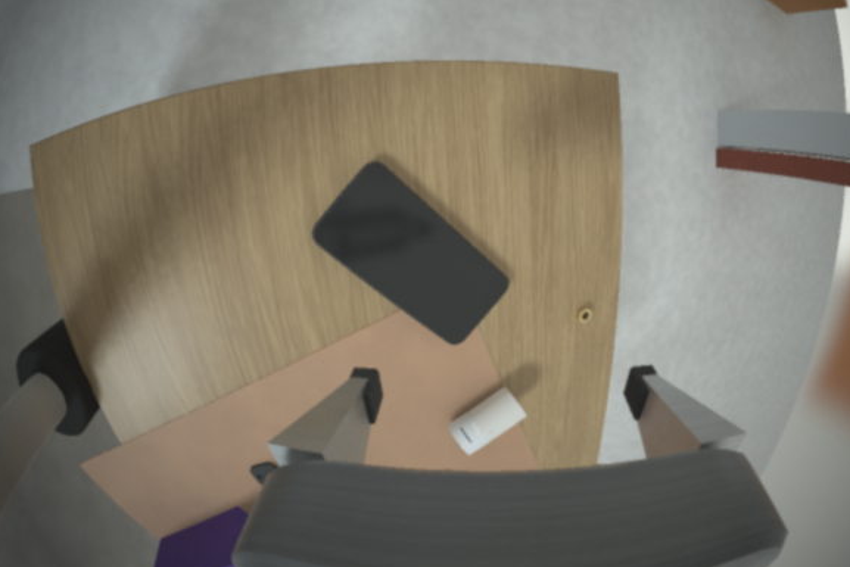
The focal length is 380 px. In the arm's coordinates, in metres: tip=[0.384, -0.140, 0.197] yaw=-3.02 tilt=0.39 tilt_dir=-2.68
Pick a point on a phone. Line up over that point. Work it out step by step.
Phone: pixel (410, 254)
Spot straight below the gripper: (418, 274)
Offset right in the picture ≈ -0.005 m
Offset up in the picture ≈ 0.016 m
Picture right, in the arm's axes = (cos(yaw), sin(yaw)) = (cos(-3.02), sin(-3.02)) = (-0.993, -0.121)
Picture up, in the arm's axes = (-sin(yaw), cos(yaw)) = (0.121, -0.993)
Move = offset right * picture right + offset up * picture up = -0.005 * (-0.993, -0.121) + 0.016 * (0.121, -0.993) = (0.007, -0.015) m
New position = tip + move = (0.384, -0.140) + (0.007, -0.015) = (0.391, -0.155) m
Distance to move = sqrt(0.007^2 + (-0.015)^2) = 0.017 m
Lined up before the move (within 0.02 m)? 0.017 < 0.02, so yes
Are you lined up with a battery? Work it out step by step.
Battery: pixel (486, 420)
Spot straight below the gripper: (418, 274)
Offset right in the picture ≈ 0.045 m
Offset up in the picture ≈ -0.127 m
Picture right, in the arm's axes = (cos(yaw), sin(yaw)) = (cos(-3.02), sin(-3.02)) = (-0.993, -0.121)
Picture up, in the arm's axes = (-sin(yaw), cos(yaw)) = (0.121, -0.993)
Move = offset right * picture right + offset up * picture up = 0.045 * (-0.993, -0.121) + (-0.127) * (0.121, -0.993) = (-0.060, 0.121) m
New position = tip + move = (0.384, -0.140) + (-0.060, 0.121) = (0.324, -0.019) m
Distance to move = sqrt((-0.060)^2 + 0.121^2) = 0.135 m
Lined up (within 0.02 m)? 0.135 >= 0.02, so no
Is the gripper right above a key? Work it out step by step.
Key: pixel (261, 472)
Spot straight below the gripper: (418, 274)
Offset right in the picture ≈ -0.157 m
Offset up in the picture ≈ -0.168 m
Picture right, in the arm's axes = (cos(yaw), sin(yaw)) = (cos(-3.02), sin(-3.02)) = (-0.993, -0.121)
Picture up, in the arm's axes = (-sin(yaw), cos(yaw)) = (0.121, -0.993)
Move = offset right * picture right + offset up * picture up = -0.157 * (-0.993, -0.121) + (-0.168) * (0.121, -0.993) = (0.136, 0.186) m
New position = tip + move = (0.384, -0.140) + (0.136, 0.186) = (0.520, 0.046) m
Distance to move = sqrt(0.136^2 + 0.186^2) = 0.230 m
Lined up (within 0.02 m)? 0.230 >= 0.02, so no
